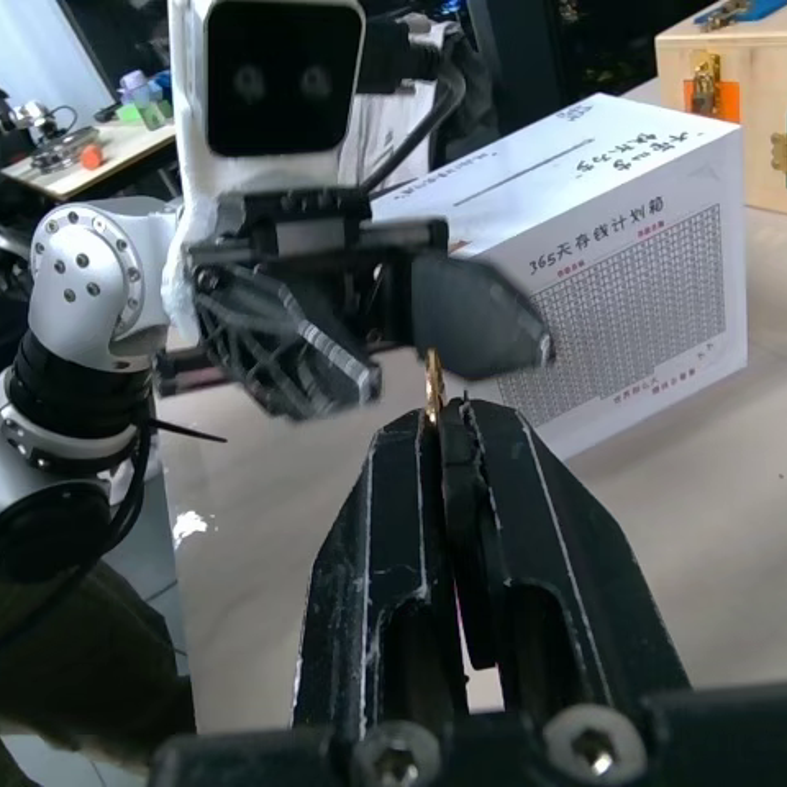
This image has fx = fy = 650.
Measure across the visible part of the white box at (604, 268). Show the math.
True size: about 18.1 cm
Endpoints: (533, 125), (672, 403)
Size in pixels = sqrt((672 - 533)^2 + (403 - 125)^2) = 311 px
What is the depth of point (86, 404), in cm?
29.9
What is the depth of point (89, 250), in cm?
25.4
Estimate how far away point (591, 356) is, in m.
0.328
